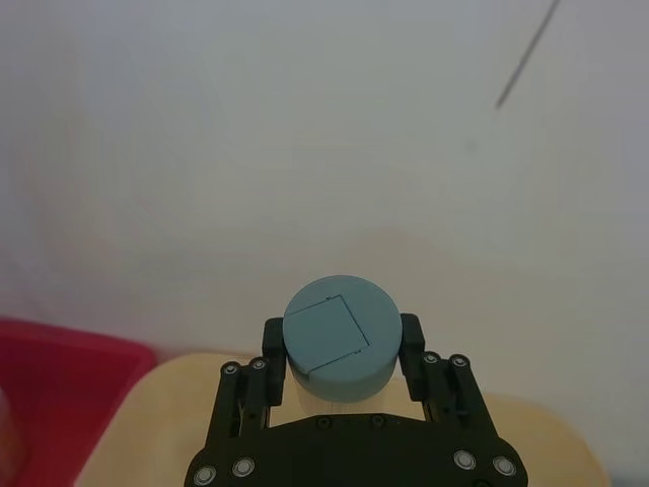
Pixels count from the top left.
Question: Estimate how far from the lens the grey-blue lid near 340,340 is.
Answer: I'd say 159 mm.

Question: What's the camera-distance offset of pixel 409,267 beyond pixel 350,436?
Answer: It's 181 mm deeper.

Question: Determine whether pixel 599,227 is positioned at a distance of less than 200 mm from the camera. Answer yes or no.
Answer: No.

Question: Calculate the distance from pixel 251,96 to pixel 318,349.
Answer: Just about 153 mm.

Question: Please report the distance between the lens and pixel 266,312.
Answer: The camera is 322 mm from pixel 266,312.

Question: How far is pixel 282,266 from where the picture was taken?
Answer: 297 mm, roughly.

